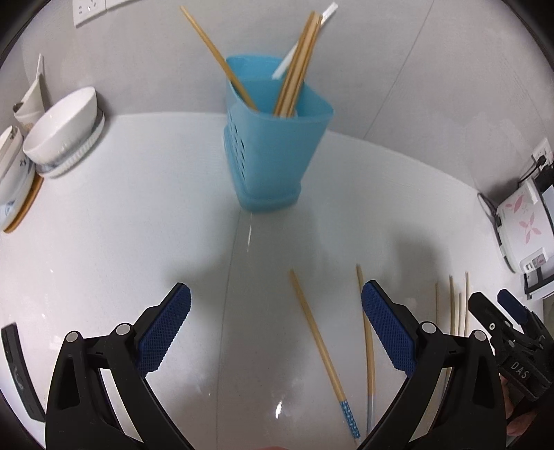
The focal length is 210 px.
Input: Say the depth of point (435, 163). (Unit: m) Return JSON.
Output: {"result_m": 0.366}
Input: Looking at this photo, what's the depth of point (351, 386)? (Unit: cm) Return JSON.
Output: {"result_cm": 17.5}
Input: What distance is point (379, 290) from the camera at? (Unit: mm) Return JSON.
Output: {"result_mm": 95}
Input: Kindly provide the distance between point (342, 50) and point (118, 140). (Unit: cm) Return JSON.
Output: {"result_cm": 38.6}
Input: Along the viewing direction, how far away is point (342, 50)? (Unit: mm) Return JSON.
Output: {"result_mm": 211}
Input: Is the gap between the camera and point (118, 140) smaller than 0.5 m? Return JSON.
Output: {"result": true}
